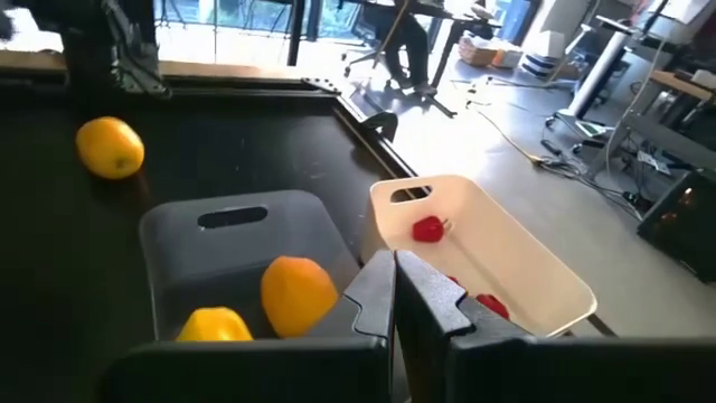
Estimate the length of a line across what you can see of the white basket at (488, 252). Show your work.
Real span ≈ 21.6 cm
Opposite edges: (371, 200), (594, 297)
Apparent span = sqrt((594 - 371)^2 + (297 - 200)^2) = 243 px
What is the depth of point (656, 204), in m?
2.242
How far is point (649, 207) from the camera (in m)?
2.472
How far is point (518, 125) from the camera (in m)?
3.276
